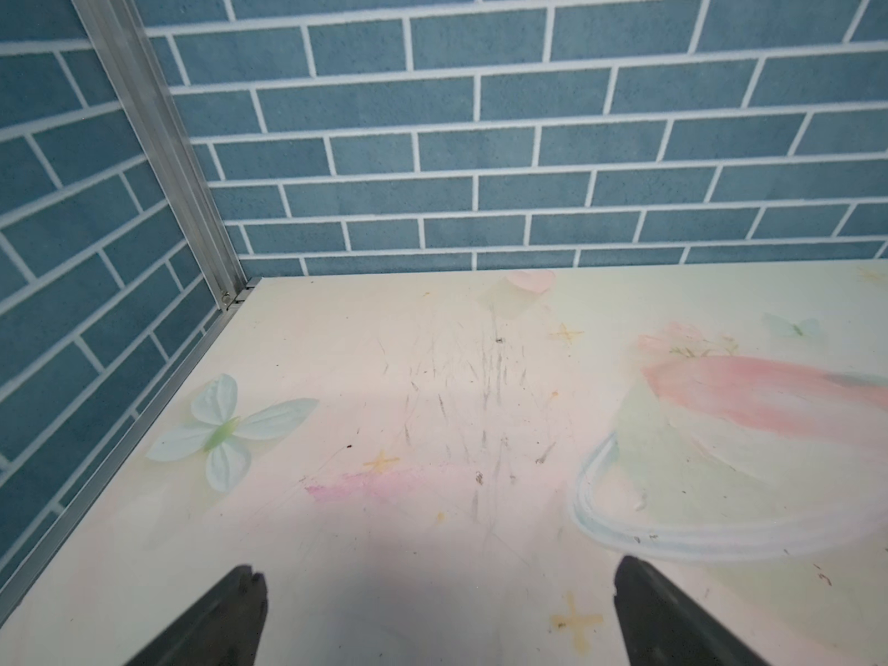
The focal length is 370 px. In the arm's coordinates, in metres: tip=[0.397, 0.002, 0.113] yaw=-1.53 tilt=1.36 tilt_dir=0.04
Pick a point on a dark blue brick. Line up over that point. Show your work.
Dark blue brick: at (60, 230)
Going straight down, the gripper lands: below the picture
Gap right in the picture ≈ -0.287 m
Gap up in the picture ≈ 0.236 m
Picture right, in the arm's axes = (cos(yaw), sin(yaw)) = (cos(-1.53), sin(-1.53)) = (0.041, -0.999)
Picture up, in the arm's axes = (-sin(yaw), cos(yaw)) = (0.999, 0.041)
Move = gap right * picture right + gap up * picture up = -0.287 * (0.041, -0.999) + 0.236 * (0.999, 0.041) = (0.224, 0.296) m
New position = tip + move = (0.397, 0.002) + (0.224, 0.296) = (0.621, 0.298) m
Distance to move = sqrt(0.224^2 + 0.296^2) = 0.371 m
Lined up to begin with (within 0.02 m)? 0.371 >= 0.02, so no
